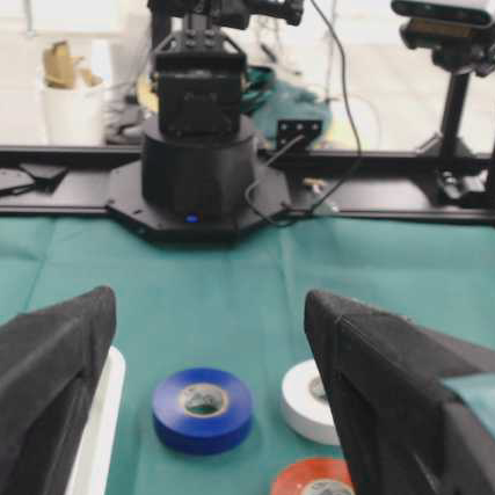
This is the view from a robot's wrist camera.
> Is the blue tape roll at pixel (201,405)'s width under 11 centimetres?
yes
